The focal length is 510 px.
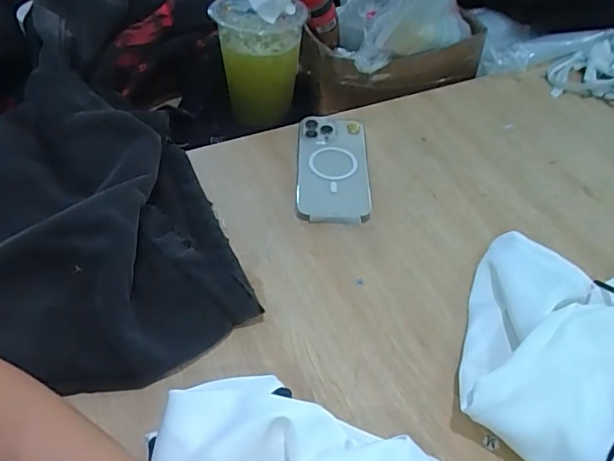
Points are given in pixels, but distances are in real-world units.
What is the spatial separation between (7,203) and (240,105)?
1.050 feet

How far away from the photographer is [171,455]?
32.1cm

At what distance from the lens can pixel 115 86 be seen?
0.611 m

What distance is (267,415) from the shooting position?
1.069 ft

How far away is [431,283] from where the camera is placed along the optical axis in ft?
1.550

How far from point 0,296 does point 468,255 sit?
0.412 m

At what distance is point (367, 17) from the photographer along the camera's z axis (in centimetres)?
66.1

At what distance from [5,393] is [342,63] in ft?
1.664

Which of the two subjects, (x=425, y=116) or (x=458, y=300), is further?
(x=425, y=116)

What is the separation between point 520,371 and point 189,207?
1.083 ft

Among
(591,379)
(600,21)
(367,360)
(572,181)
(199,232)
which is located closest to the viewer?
(591,379)

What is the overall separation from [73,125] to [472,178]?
421 millimetres

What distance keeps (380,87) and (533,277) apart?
0.339 m

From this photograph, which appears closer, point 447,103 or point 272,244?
point 272,244

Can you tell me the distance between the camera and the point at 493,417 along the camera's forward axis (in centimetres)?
34.7

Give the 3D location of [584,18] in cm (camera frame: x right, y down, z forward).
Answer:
(42.9, -32.8, 78.5)

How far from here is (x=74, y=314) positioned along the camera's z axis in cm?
39.6

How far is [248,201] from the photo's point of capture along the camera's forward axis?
52.1 cm

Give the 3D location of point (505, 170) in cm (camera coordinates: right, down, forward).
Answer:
(22.5, -6.8, 57.5)

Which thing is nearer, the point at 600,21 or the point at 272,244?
the point at 272,244

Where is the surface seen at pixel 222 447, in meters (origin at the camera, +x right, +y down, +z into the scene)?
(-0.053, 0.137, 0.320)

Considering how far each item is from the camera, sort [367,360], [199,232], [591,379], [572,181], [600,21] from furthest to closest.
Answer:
[600,21] → [572,181] → [199,232] → [367,360] → [591,379]

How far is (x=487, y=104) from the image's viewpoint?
655 mm
